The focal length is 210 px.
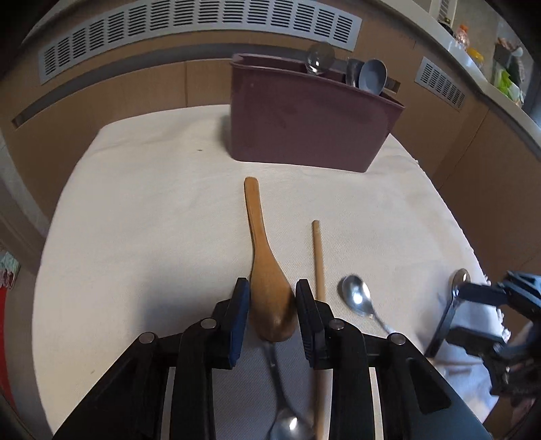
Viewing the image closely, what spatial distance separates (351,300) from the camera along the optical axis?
13.7 centimetres

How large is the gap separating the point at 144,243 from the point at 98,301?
0.06 metres

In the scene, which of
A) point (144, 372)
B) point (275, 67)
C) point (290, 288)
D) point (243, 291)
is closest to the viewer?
point (144, 372)

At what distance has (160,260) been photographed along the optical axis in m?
0.14

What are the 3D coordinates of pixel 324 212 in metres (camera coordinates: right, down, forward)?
(0.050, -0.015, 0.189)

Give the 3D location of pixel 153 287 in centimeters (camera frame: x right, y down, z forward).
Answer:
(-8.3, 4.1, 12.5)

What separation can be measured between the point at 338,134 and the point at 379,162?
0.383 feet

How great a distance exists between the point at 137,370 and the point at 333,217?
0.604 feet

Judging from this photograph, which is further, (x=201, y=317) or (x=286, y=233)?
(x=286, y=233)

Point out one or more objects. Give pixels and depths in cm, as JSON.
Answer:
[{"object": "wooden spoon", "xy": [260, 244], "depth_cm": 15.2}, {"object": "white cloth", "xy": [152, 220], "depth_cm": 15.5}, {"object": "maroon holder", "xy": [304, 118], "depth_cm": 17.6}]

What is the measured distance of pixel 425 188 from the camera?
245mm

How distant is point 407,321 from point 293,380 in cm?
10.6

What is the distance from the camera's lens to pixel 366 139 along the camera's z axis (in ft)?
0.66

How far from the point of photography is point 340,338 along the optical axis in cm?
6.8

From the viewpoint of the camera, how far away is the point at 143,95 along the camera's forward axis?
0.25 m

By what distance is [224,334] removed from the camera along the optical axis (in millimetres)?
73

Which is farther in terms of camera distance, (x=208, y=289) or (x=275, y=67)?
(x=275, y=67)

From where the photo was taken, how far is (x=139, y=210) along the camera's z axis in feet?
0.52
